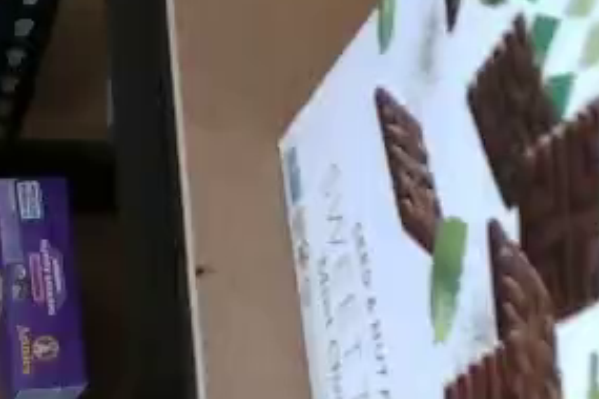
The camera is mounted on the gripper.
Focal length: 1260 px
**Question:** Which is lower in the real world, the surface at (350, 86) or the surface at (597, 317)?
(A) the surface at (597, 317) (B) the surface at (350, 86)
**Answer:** B

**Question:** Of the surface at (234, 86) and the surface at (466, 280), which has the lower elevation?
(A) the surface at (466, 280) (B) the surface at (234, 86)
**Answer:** B

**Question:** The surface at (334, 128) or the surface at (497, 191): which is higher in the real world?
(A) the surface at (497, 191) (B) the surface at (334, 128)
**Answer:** A

